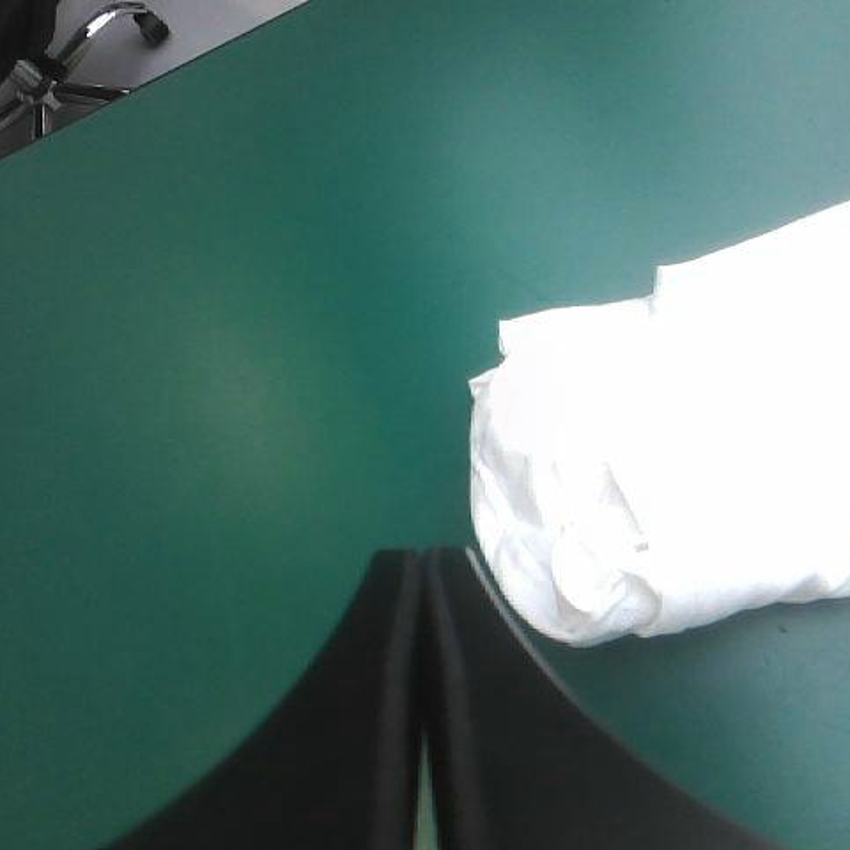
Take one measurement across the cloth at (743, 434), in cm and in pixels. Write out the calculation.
Physical size ~ 16.9 cm
Endpoints: (699, 259), (786, 600)
Apparent size = sqrt((786 - 699)**2 + (600 - 259)**2) = 352 px
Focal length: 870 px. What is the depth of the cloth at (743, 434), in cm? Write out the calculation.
Distance = focal length * physical size / apparent size = 870 * 16.9 / 352 = 41.8 cm
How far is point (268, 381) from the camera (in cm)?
50.8
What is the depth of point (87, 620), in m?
0.498
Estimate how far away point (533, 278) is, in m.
0.472
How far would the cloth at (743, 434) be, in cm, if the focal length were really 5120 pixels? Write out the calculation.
Distance = focal length * physical size / apparent size = 5120 * 16.9 / 352 = 245.8 cm
